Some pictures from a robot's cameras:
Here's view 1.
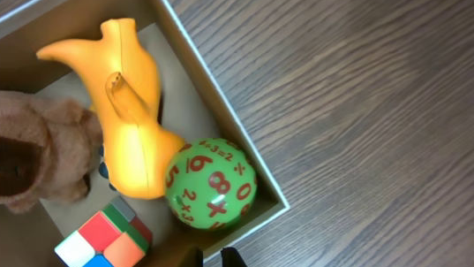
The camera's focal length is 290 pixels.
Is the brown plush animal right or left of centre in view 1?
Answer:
Left.
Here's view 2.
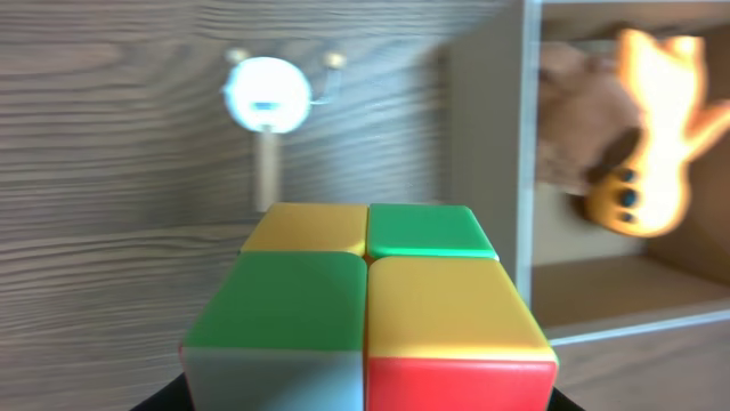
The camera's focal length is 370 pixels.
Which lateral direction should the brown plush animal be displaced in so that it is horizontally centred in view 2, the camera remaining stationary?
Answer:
Left.
